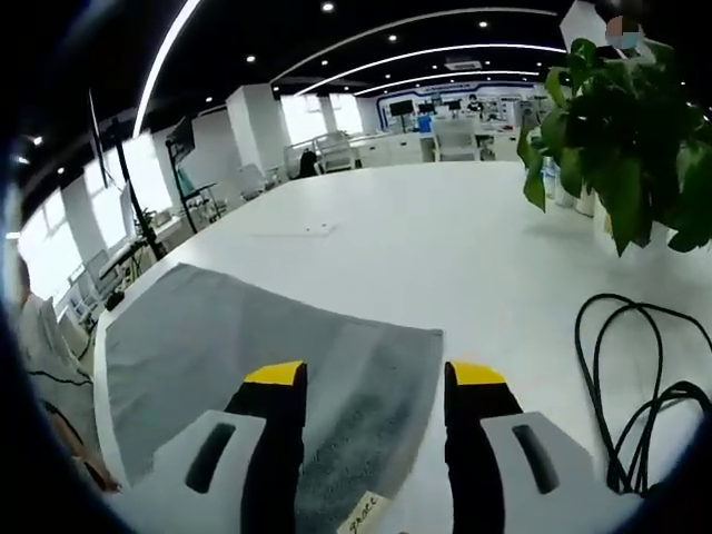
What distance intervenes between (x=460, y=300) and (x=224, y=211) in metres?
3.418

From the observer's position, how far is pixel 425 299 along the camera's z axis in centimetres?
24.1

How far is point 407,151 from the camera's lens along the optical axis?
2.441m

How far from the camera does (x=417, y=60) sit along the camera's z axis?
4078 millimetres

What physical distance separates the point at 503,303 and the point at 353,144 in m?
3.134

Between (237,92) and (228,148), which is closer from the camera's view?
(237,92)

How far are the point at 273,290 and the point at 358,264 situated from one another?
0.426 feet

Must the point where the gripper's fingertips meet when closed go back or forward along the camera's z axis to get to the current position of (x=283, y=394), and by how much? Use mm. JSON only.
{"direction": "back", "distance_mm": 55}

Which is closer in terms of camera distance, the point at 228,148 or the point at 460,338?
the point at 460,338

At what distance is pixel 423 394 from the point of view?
6.03 inches

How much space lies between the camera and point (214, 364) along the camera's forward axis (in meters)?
0.211

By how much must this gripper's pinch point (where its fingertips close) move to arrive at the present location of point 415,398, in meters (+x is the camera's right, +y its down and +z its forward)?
(0.025, 0.048, 0.024)

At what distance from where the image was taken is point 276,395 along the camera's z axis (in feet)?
0.235

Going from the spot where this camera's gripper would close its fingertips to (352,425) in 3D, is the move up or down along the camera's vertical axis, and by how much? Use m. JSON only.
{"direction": "down", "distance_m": 0.064}

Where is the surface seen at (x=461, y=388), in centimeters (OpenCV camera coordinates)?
(3.8, 5.1, 7.9)

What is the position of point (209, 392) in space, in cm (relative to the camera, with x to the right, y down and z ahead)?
(-16.5, 13.8, 17.8)

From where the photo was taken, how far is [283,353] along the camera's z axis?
21.5 cm

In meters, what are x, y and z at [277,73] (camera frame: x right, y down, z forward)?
(-1.792, -3.756, 3.372)

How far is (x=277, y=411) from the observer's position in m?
0.063

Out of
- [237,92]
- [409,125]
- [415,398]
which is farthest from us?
[409,125]

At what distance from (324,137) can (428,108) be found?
11.099ft

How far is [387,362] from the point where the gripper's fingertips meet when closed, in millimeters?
67

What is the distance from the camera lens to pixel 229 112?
350.7 cm

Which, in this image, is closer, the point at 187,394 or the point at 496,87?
the point at 187,394

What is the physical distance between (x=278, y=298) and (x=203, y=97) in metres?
5.115

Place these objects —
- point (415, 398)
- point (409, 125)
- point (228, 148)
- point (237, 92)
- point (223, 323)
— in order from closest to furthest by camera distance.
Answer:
point (415, 398) < point (223, 323) < point (237, 92) < point (228, 148) < point (409, 125)

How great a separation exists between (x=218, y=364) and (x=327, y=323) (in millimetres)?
141
